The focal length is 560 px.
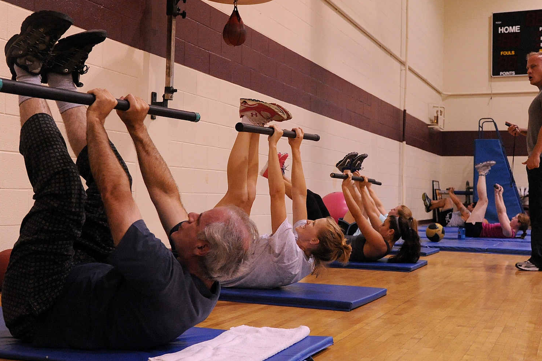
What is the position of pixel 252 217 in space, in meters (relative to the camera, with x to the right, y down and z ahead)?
(-0.18, 0.37, 5.63)

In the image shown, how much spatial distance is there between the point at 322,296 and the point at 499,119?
34.6ft

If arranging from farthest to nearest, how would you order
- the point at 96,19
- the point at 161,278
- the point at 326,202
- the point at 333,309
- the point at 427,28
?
1. the point at 427,28
2. the point at 326,202
3. the point at 96,19
4. the point at 333,309
5. the point at 161,278

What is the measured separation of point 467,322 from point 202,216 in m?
1.70

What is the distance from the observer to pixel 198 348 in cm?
219

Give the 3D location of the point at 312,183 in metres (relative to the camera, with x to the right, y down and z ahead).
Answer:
(0.50, 0.04, 6.85)

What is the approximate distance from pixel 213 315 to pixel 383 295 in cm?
123

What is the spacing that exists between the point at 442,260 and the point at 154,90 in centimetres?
345

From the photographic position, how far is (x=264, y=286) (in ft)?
12.3

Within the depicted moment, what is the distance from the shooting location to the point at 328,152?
732cm

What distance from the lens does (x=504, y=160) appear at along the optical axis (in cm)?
1057

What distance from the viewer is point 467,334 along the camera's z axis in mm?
2700

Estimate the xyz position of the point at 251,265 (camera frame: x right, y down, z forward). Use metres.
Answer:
(-0.12, 0.55, 3.67)

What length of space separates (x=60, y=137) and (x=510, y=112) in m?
12.0

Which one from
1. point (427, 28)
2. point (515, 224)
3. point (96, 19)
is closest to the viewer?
point (96, 19)

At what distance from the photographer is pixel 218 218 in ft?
6.69

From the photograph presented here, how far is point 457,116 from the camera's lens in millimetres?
13095

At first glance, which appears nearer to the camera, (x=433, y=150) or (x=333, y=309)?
(x=333, y=309)

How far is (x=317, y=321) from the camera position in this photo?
2.98 m

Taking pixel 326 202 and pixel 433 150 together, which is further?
pixel 433 150

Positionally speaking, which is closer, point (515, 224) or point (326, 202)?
point (326, 202)

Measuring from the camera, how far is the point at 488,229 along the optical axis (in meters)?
8.48

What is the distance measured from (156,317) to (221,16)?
150 inches
